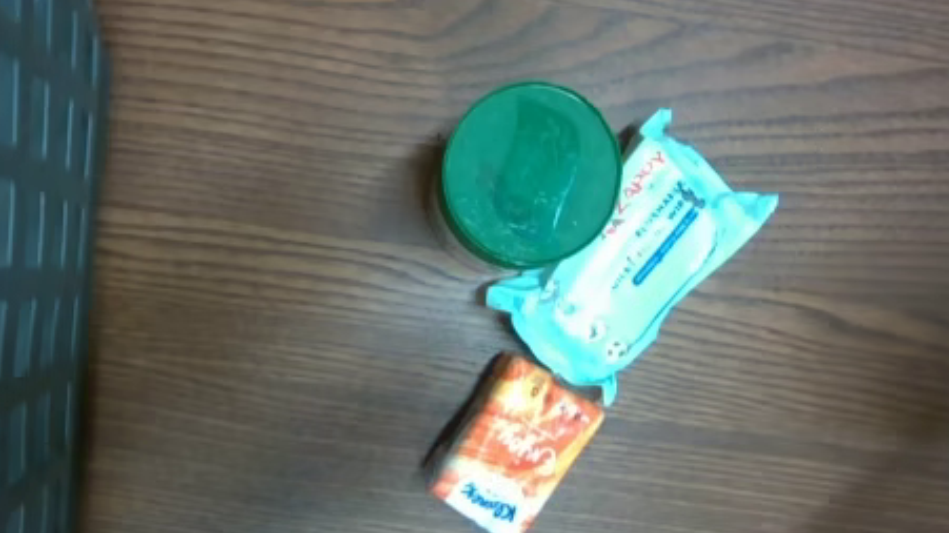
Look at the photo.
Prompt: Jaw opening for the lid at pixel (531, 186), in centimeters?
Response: 6.3

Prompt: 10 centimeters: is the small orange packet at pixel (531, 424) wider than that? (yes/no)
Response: No

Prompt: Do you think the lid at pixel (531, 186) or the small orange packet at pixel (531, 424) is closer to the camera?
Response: lid

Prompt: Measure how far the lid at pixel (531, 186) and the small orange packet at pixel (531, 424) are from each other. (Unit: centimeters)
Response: 11.4

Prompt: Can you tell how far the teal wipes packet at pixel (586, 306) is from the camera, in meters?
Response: 0.307

